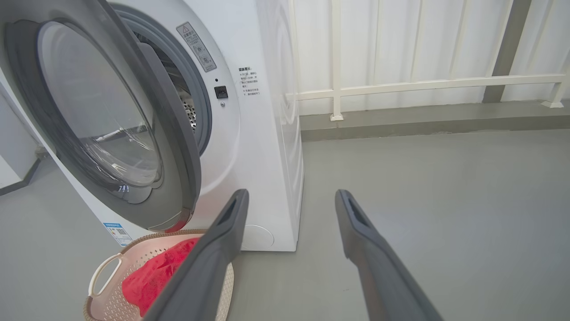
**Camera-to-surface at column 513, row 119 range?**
0.950 m

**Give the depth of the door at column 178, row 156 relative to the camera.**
0.278 m

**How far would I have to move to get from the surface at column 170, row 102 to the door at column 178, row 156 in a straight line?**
0.067 m

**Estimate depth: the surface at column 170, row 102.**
0.252 m

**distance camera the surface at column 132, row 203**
0.440 m

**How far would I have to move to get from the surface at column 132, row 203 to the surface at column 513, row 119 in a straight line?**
1.478 m

